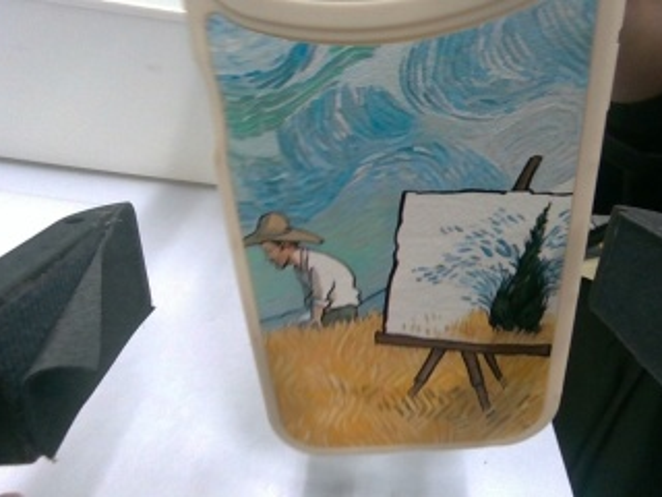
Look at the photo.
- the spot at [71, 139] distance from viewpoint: 0.24 meters.
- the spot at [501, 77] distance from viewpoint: 0.08 meters.
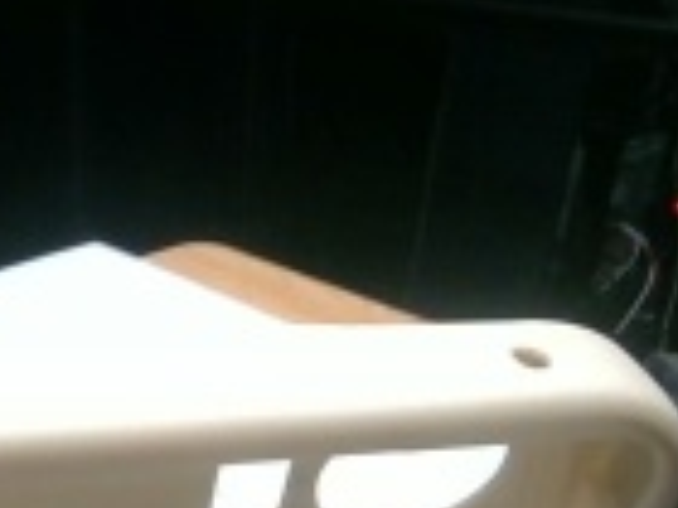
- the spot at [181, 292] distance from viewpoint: 0.63 meters.
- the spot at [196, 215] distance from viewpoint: 1.72 meters.
